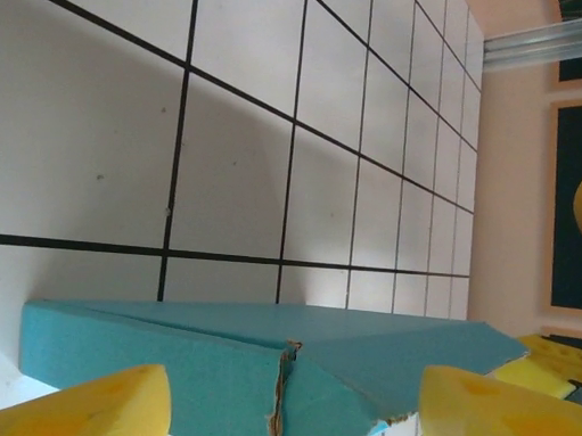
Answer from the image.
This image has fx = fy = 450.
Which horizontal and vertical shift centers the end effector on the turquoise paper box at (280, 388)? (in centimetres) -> 0.2 to the left / 0.9 down
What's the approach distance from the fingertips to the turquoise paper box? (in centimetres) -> 0.7
